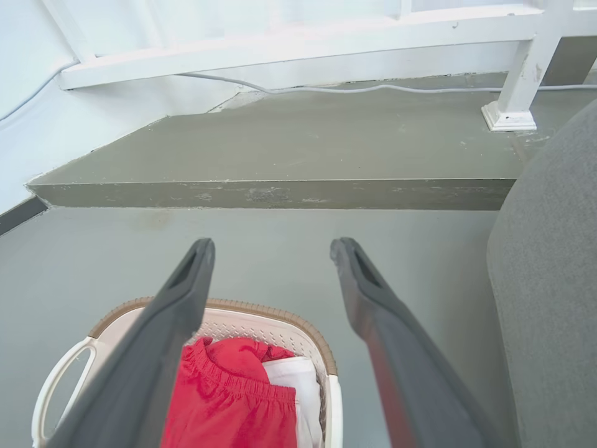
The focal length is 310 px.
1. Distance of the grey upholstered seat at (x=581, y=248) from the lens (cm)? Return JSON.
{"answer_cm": 21.9}
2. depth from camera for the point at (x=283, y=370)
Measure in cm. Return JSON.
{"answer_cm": 35.7}
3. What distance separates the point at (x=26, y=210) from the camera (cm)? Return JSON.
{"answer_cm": 67.5}
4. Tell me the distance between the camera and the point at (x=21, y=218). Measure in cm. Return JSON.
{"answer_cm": 67.6}
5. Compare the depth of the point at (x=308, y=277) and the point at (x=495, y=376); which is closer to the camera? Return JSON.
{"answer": "point at (x=495, y=376)"}
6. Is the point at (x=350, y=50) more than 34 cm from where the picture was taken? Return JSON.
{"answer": true}
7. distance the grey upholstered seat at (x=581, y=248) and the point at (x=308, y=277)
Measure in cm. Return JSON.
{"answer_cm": 33.8}
